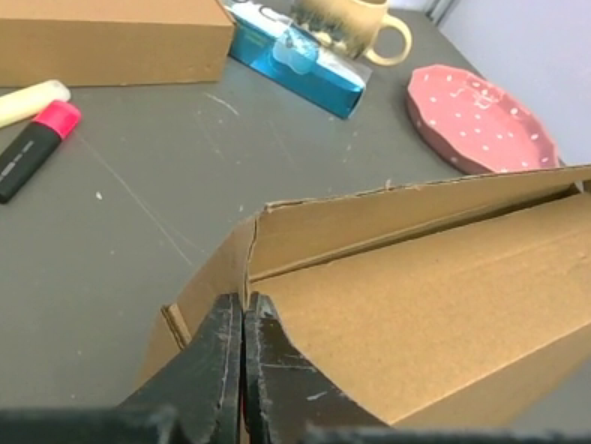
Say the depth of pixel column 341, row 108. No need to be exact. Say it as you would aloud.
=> Sixty-one centimetres.
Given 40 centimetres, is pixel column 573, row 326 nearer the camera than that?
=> Yes.
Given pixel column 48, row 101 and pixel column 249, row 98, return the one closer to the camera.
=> Pixel column 48, row 101.
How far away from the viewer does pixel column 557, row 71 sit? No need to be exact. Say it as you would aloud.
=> Eighty-one centimetres.
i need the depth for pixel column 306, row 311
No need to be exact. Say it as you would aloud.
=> Nineteen centimetres.
